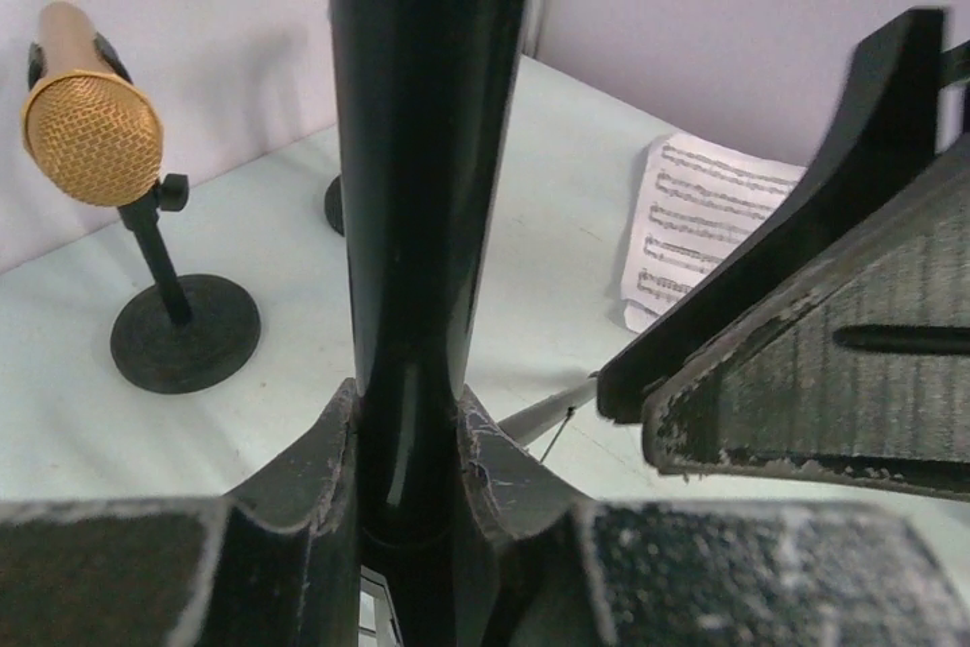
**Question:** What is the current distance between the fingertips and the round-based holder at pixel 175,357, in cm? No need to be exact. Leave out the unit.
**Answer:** 33

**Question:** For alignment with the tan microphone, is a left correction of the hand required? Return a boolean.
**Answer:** True

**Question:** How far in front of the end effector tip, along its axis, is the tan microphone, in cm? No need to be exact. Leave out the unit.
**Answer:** 10

